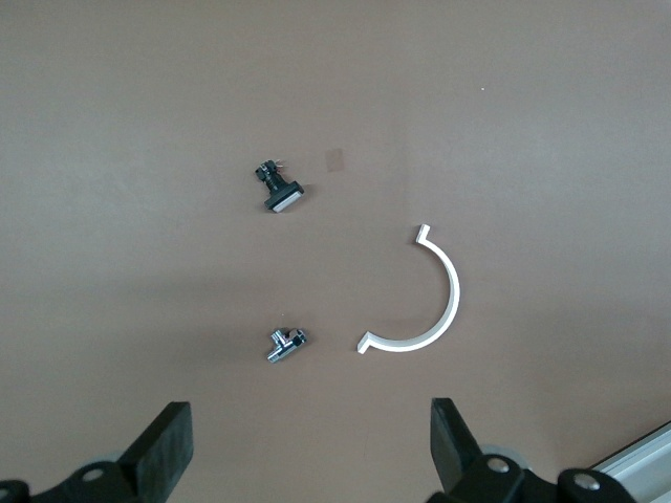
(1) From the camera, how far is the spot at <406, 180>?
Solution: 54.4 centimeters
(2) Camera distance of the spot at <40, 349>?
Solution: 58.4 centimeters
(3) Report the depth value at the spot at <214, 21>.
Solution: 53.1 centimeters
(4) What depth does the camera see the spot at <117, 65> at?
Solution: 54.0 centimeters
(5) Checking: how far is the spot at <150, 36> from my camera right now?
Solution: 53.5 centimeters
